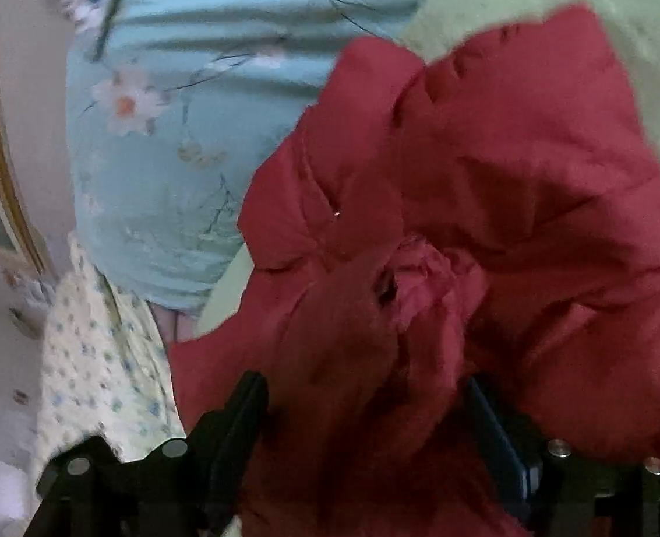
Question: How far from the camera would you say pixel (50, 283) is? Roughly is fine. Answer in a sentence.
Answer: Measured from the camera, pixel (50, 283) is 142 centimetres away.

Question: Pixel (291, 211) from pixel (336, 67), distance? Roughly is fine. Answer in a sentence.
Answer: Pixel (291, 211) and pixel (336, 67) sit about 14 centimetres from each other.

Question: Say how far pixel (50, 283) is from pixel (193, 47). Roughly is fine. Answer in a sentence.
Answer: Pixel (193, 47) lies at a distance from pixel (50, 283) of about 172 centimetres.

Question: Which is further off, pixel (193, 47) or pixel (540, 351)? Answer in a sentence.
Answer: In terms of distance to the camera, between pixel (193, 47) and pixel (540, 351) the larger belongs to pixel (193, 47).

Question: How much is the distance from pixel (621, 414) to pixel (540, 351)? Roughly is fine. Answer in a sentence.
Answer: distance from pixel (621, 414) to pixel (540, 351) is roughly 4 centimetres

Question: Which is nearest the camera out of pixel (336, 67) and pixel (621, 414)? Answer in a sentence.
Answer: Checking pixel (336, 67) against pixel (621, 414), the one with less depth is pixel (621, 414).

Question: checking depth order, pixel (150, 217) or pixel (291, 211) nearer the camera? Answer in a sentence.
Answer: Weighing pixel (150, 217) against pixel (291, 211) for camera distance, the nearer is pixel (291, 211).

